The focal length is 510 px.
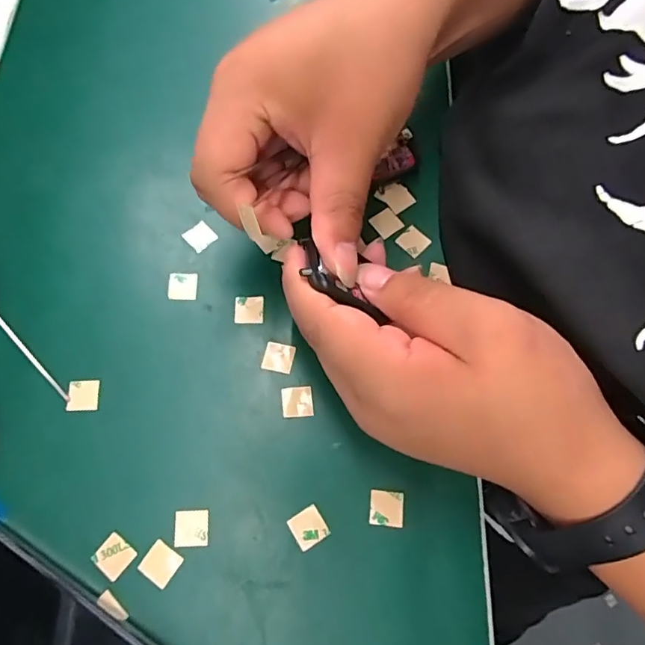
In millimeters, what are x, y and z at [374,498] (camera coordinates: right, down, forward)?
(24, 84, 243)

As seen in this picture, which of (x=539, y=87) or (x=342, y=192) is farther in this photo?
(x=539, y=87)

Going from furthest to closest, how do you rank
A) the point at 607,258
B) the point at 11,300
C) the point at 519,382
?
the point at 11,300 > the point at 607,258 > the point at 519,382

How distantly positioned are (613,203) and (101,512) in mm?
264

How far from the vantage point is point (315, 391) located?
0.850 ft

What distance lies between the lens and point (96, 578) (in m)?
0.223

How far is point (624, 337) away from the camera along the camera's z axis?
0.683 ft

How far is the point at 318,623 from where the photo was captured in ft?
0.729

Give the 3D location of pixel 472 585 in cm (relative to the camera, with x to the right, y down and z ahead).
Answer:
(6.6, 11.7, 23.0)

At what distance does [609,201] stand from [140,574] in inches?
10.26

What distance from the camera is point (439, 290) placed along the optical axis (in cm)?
20.8

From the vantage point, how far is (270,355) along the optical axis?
264 mm

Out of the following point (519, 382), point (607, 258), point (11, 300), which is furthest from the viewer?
point (11, 300)

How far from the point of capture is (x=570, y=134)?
0.236 metres

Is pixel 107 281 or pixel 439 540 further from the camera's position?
pixel 107 281

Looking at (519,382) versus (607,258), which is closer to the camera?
(519,382)

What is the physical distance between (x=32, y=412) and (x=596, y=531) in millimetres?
255

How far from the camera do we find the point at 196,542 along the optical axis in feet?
0.759

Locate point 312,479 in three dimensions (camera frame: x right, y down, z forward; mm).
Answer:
(-5, 76, 244)

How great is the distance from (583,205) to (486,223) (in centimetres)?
4.3

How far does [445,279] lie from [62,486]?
224 mm

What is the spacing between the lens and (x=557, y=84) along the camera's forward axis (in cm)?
24.2

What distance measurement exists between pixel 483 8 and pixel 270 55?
0.126m
